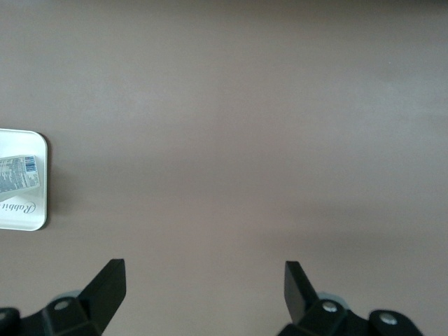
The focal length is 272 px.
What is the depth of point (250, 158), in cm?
58.2
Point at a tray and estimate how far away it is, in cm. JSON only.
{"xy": [28, 221], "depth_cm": 59.4}
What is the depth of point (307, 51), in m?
0.56
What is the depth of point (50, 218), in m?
0.60
